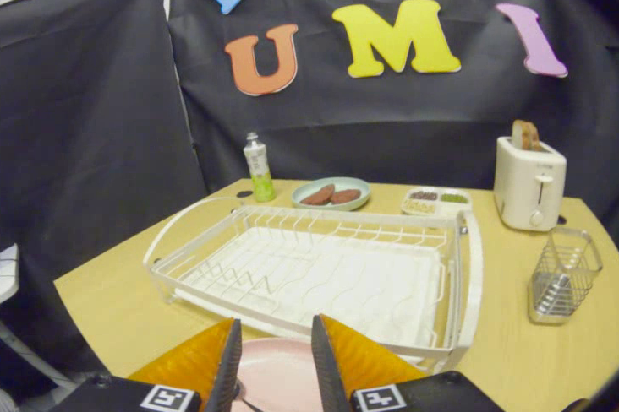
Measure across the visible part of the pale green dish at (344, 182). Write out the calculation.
True size ≈ 20.7 cm
Opposite edges: (293, 194), (369, 194)
Size in pixels = 369 - 293 = 76 px
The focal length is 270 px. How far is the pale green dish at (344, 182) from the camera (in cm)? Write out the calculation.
Depth = focal length * true size / size in pixels = 270 * 20.7 / 76 = 73.5 cm
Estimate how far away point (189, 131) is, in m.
1.103
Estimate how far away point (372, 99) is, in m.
0.740
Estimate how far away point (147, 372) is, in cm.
7.9
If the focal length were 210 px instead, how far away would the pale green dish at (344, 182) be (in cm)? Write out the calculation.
Depth = focal length * true size / size in pixels = 210 * 20.7 / 76 = 57.2 cm
